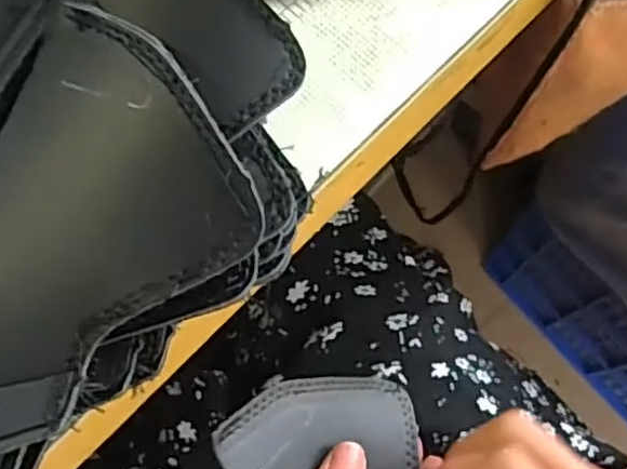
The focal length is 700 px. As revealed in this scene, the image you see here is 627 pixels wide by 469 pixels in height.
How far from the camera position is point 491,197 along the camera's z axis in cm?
100.0

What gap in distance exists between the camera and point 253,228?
167 millimetres

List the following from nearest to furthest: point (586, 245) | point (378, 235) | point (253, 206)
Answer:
point (253, 206)
point (378, 235)
point (586, 245)

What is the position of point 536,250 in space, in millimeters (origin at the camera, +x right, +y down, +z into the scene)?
(266, 18, 820)

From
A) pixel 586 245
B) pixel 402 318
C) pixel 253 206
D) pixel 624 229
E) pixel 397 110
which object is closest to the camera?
pixel 253 206

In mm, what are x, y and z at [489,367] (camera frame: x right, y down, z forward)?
(98, 74, 390)

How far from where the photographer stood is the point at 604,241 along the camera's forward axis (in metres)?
0.633

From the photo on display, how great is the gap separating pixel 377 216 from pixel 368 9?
213mm

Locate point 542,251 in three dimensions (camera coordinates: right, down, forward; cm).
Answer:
(26.8, 1.9, 80.8)

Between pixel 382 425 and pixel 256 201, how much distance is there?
0.419ft

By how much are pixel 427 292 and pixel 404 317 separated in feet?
0.112

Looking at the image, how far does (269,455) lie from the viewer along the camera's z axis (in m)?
0.235

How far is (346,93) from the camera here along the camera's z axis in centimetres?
21.9

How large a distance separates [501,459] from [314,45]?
14.6 cm

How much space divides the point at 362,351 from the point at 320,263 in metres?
0.058

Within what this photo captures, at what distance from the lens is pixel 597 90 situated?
0.352 m

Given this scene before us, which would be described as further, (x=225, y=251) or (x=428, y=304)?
(x=428, y=304)

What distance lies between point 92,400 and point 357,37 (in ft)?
0.442

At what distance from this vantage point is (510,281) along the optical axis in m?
0.976

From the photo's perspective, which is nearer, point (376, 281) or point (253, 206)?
point (253, 206)

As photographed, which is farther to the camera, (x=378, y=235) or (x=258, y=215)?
(x=378, y=235)

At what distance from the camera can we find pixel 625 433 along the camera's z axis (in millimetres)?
967

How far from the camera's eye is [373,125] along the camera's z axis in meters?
0.215
